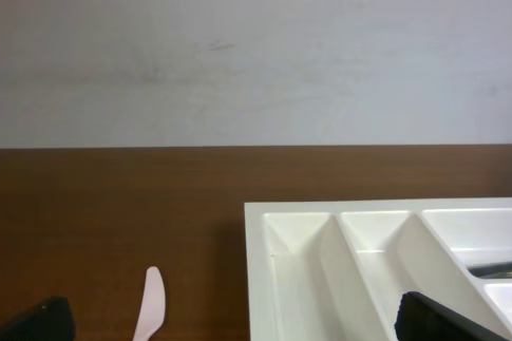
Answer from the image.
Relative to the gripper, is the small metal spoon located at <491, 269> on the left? no
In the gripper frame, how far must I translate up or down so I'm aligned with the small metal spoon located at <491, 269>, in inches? 5.9 in down
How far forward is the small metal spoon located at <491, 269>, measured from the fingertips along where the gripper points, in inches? around 8.0 in
